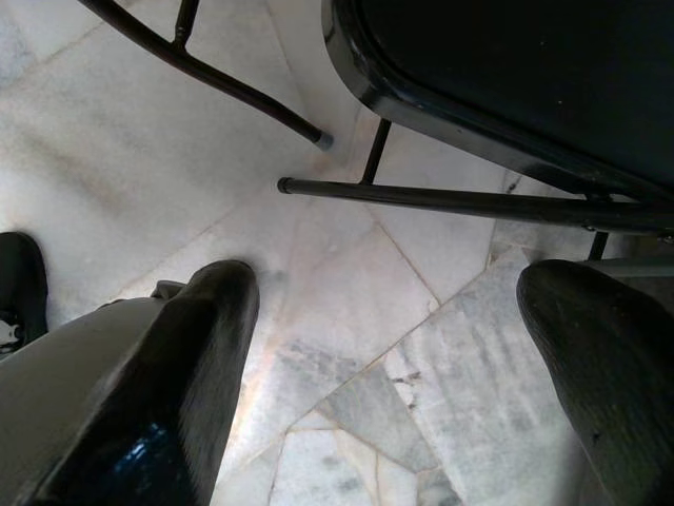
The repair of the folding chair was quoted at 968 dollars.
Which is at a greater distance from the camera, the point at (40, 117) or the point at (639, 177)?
The point at (40, 117).
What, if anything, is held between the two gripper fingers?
The gripper does not appear to be holding anything.
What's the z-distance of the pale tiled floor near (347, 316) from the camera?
About 0.640 m.
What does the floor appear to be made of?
Marble or similar stone
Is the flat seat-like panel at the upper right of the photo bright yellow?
No, the panel at the upper right is black.
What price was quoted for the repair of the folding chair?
968 dollars
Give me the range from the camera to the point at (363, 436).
About 0.648 m.
